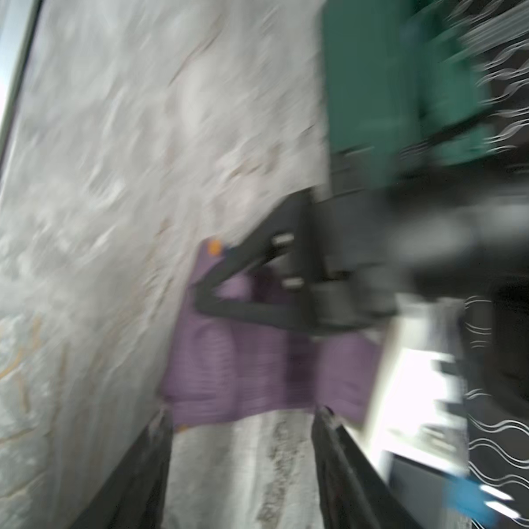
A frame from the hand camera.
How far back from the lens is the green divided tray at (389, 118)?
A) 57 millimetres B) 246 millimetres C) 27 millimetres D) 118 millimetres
B) 246 millimetres
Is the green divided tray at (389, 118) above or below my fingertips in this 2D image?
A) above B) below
A) above
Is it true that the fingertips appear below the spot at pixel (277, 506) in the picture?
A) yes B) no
B) no
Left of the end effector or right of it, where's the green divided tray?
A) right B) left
A) right
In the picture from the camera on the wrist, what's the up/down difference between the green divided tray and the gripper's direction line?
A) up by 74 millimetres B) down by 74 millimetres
A) up by 74 millimetres
